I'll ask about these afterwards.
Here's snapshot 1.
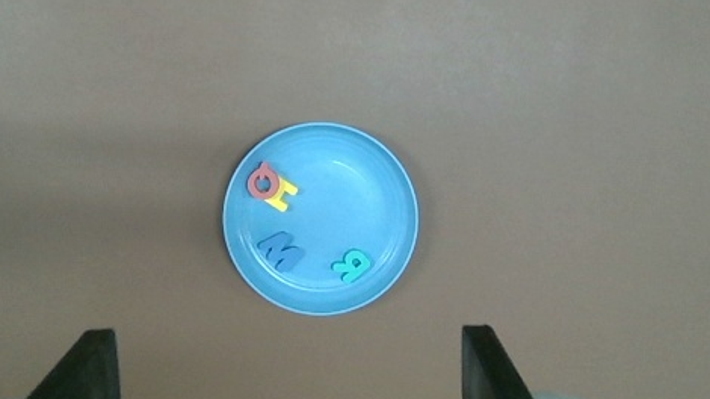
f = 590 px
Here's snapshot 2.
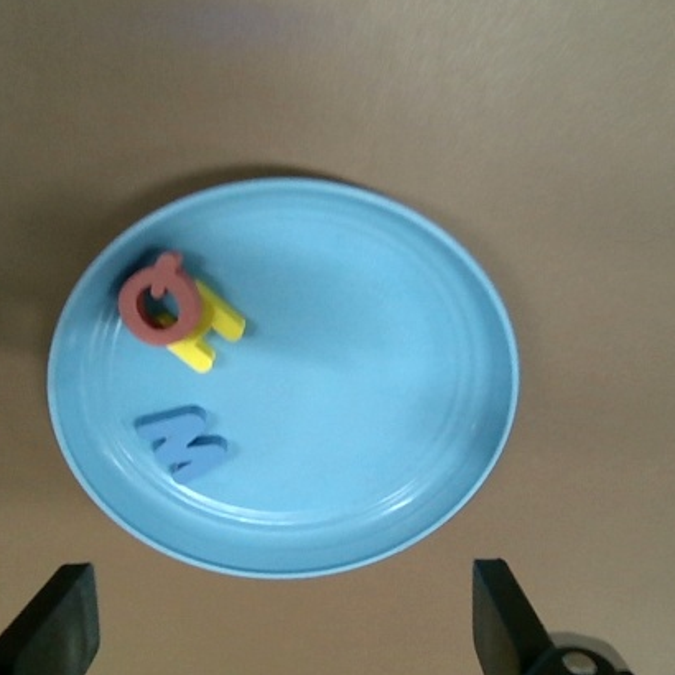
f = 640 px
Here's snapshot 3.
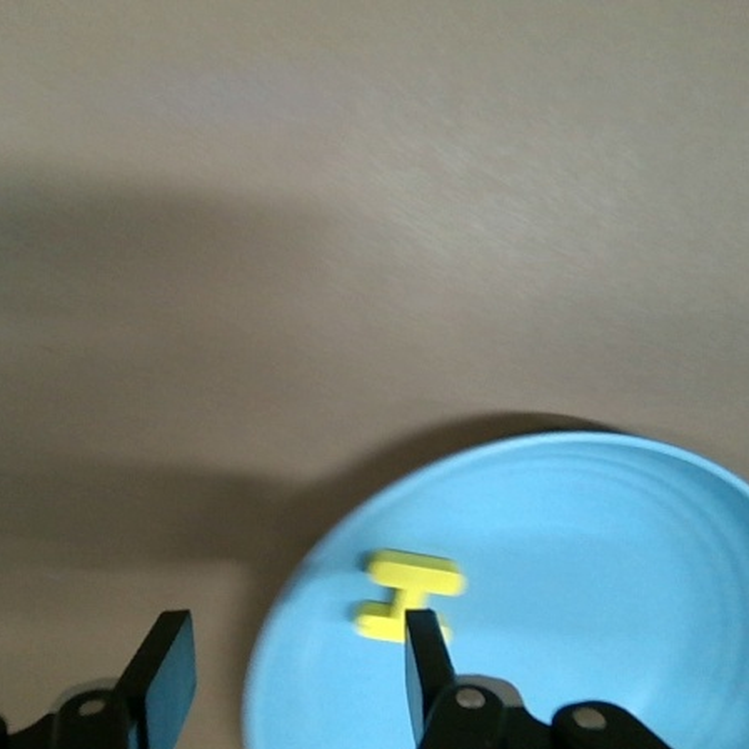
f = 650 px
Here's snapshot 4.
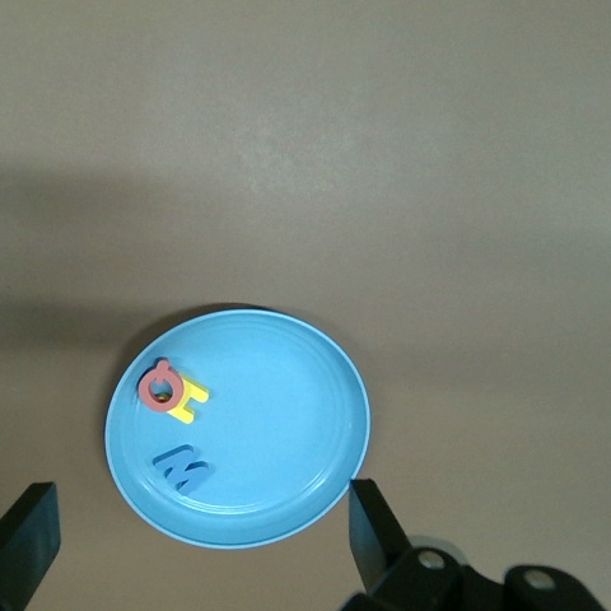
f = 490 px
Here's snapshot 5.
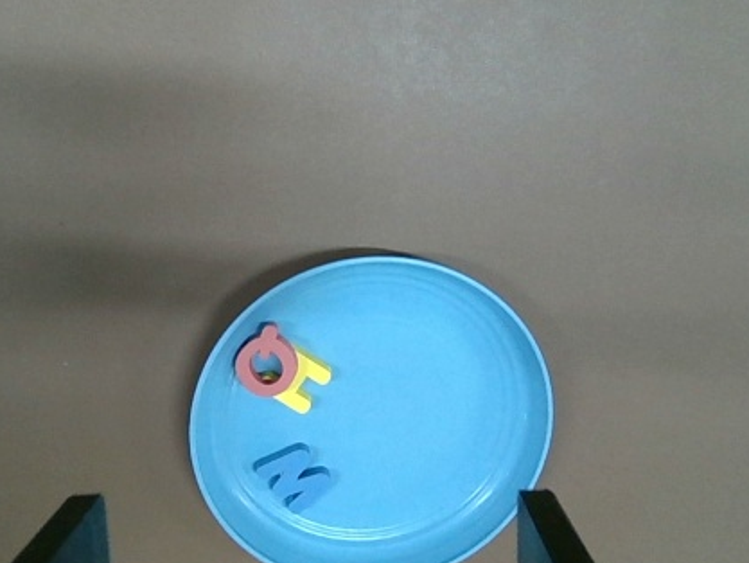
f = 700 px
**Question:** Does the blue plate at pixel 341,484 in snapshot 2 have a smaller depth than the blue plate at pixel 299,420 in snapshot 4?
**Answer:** yep

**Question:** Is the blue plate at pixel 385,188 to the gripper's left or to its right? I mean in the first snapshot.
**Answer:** right

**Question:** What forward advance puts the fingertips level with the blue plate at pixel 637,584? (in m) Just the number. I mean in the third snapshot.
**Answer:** 0.063

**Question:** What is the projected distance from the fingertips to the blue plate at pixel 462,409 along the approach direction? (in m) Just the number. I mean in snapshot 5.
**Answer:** 0.229

